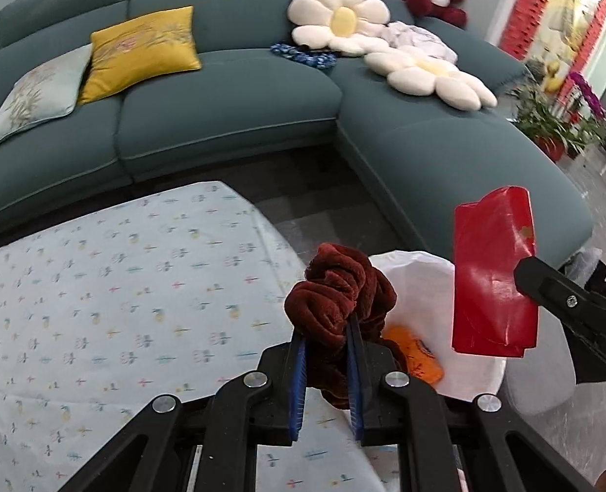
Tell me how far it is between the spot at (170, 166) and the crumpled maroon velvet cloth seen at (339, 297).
0.855 m
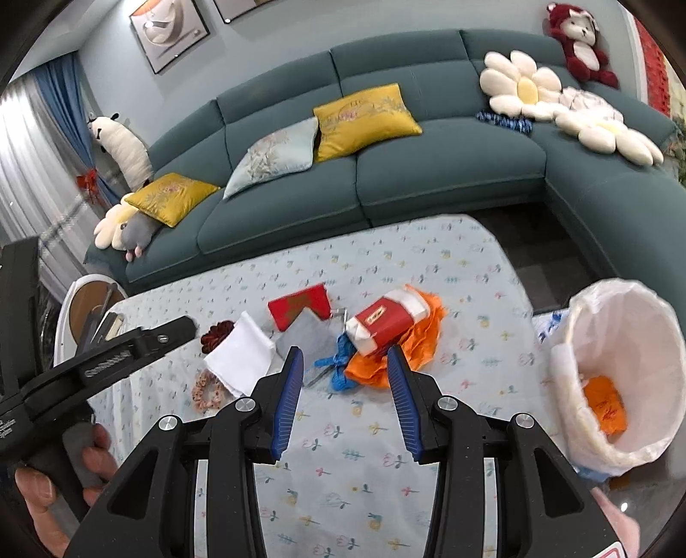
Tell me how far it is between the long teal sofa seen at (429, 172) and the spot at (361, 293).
0.564 m
